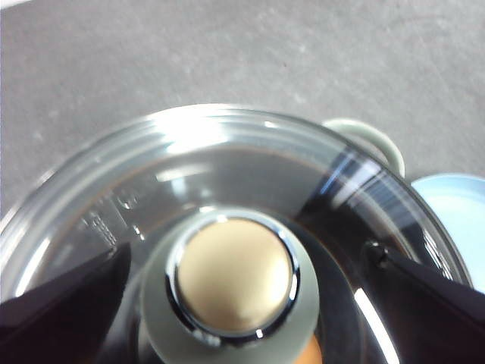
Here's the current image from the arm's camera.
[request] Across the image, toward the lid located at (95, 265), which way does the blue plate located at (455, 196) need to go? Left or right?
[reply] left
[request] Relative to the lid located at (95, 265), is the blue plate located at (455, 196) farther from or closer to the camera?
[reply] farther
